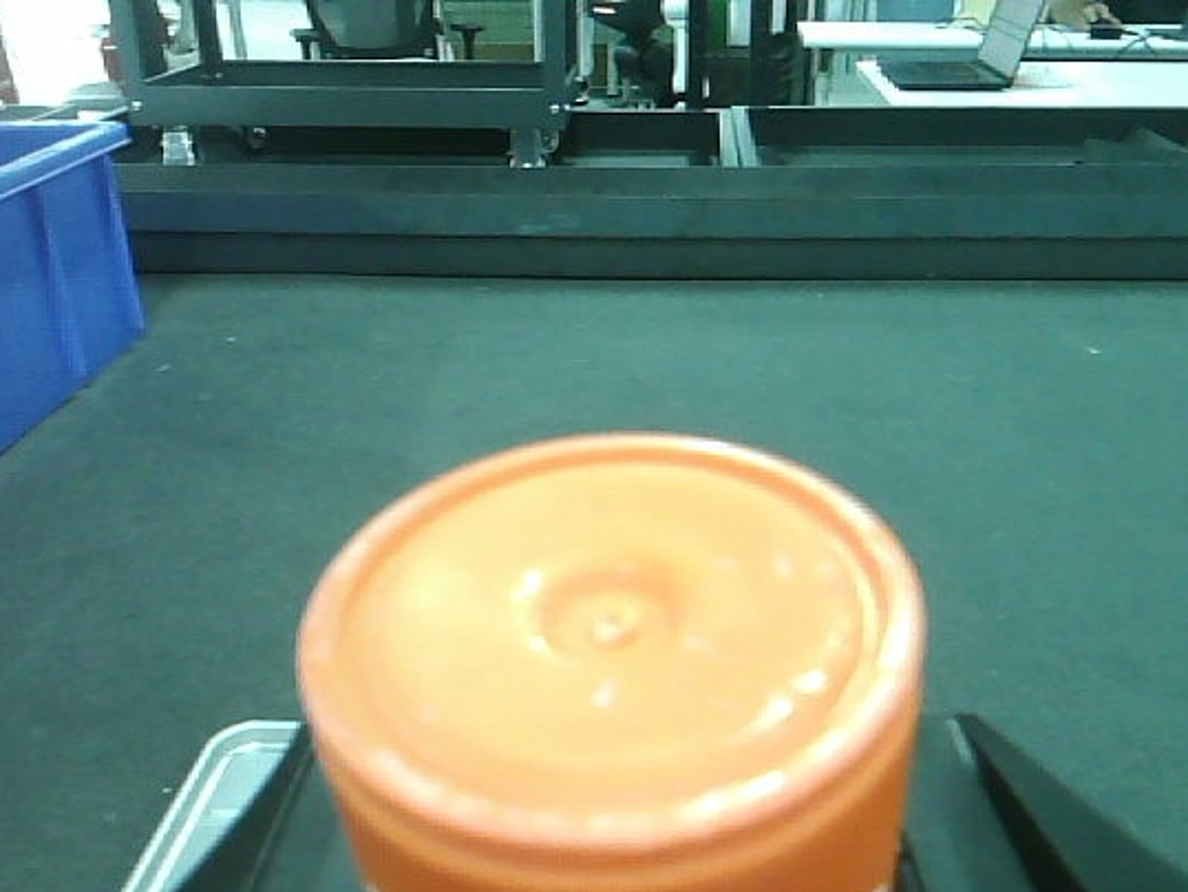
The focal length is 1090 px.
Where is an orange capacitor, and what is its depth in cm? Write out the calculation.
Location: (614, 729)
Endpoints: (316, 746), (915, 746)
Span in the image = 915 - 316 = 599 px
True span ~ 4.1 cm
Depth = focal length * true span / span in the image = 1090 * 4.1 / 599 = 7.5 cm
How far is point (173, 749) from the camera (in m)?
0.487
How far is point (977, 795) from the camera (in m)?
0.091
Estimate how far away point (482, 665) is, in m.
0.074
